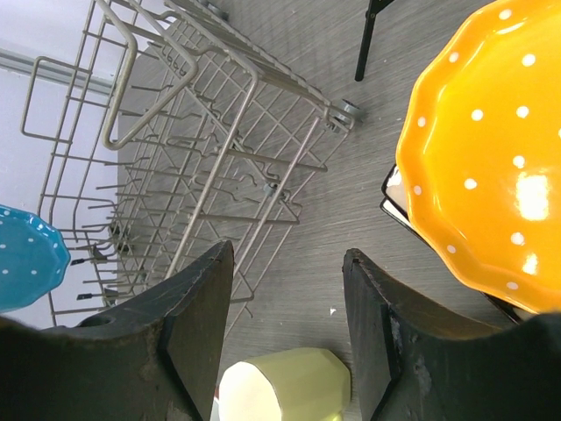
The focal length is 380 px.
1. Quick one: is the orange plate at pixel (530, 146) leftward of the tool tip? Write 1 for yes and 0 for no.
0
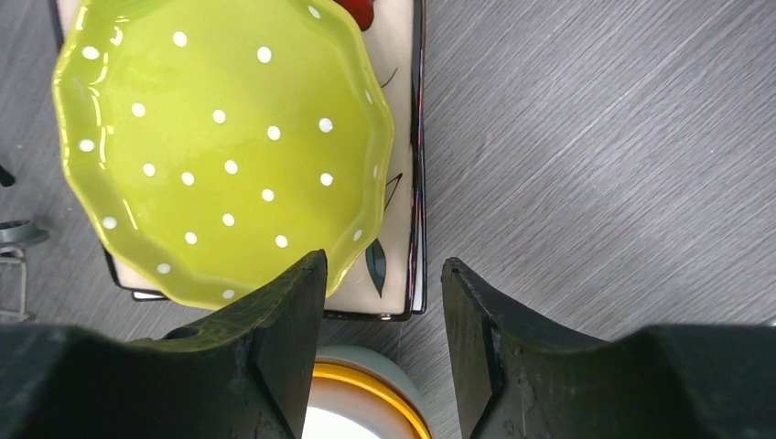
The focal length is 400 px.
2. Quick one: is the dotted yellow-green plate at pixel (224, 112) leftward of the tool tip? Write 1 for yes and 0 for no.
1
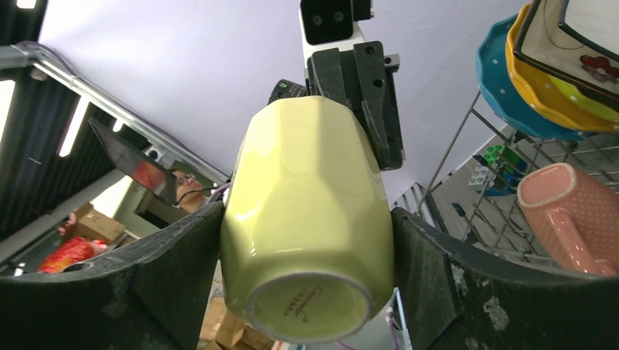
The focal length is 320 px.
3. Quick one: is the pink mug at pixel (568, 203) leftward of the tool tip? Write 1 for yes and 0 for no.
0
